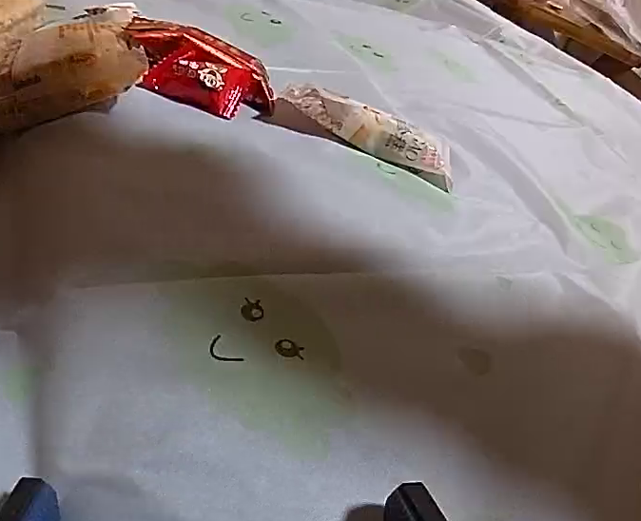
How much more distant than the bread pack located at (53,75) is the white wrapped bar located at (377,132)? Answer in a sentence.
Answer:
Along the optical axis, the white wrapped bar located at (377,132) lies beyond the bread pack located at (53,75) by 0.067 metres.
How much more distant than the light blue tablecloth located at (224,337) is the red packet located at (201,70)? Answer in a sentence.
Answer:
Along the optical axis, the red packet located at (201,70) lies beyond the light blue tablecloth located at (224,337) by 0.097 metres.
How much more distant than the point at (308,264) is the point at (609,20)? Answer in a sentence.
Answer:
Along the optical axis, the point at (609,20) lies beyond the point at (308,264) by 1.054 metres.
How much more distant than the point at (58,505) is the point at (138,195)? Answer in a sentence.
Answer:
Along the optical axis, the point at (138,195) lies beyond the point at (58,505) by 0.083 metres.
How far into the scene is the point at (428,237), counting from the camera? Answer in a sentence.
Answer:
From the lens, the point at (428,237) is about 0.221 metres away.
Please report the distance between the lens and the point at (551,280). Answer in a sentence.
Answer:
The camera depth at the point at (551,280) is 0.232 metres.
